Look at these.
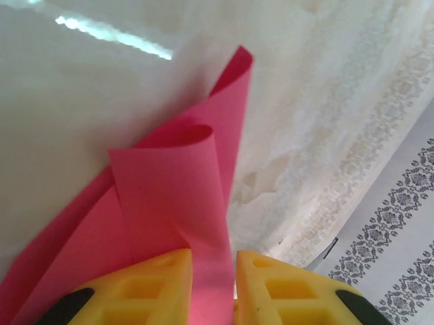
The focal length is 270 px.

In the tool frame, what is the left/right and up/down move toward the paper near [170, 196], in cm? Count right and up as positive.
[-1.2, 3.1]
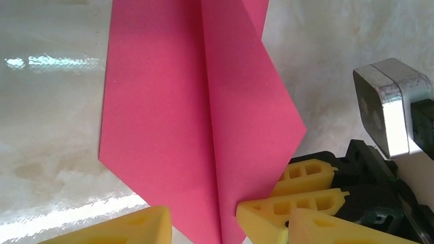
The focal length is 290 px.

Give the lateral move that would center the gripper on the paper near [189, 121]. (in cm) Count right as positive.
-2.4
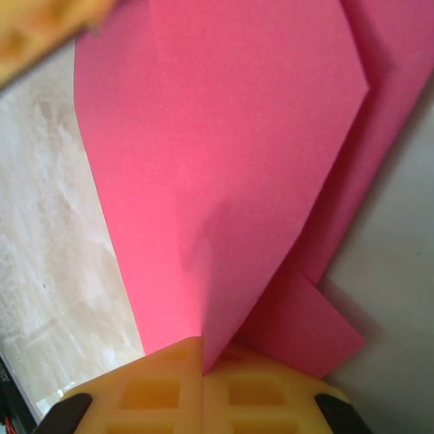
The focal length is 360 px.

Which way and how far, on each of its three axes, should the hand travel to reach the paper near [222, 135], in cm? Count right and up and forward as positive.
[0.3, 5.7, 0.0]
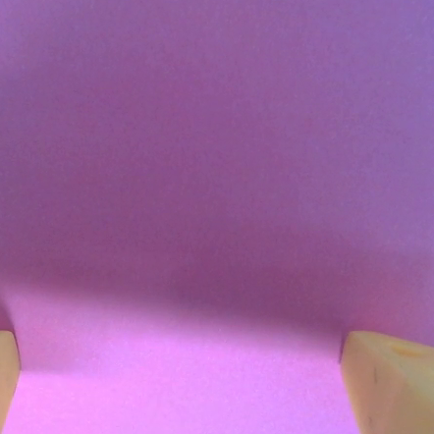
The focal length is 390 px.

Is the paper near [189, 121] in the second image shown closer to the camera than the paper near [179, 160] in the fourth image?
No.
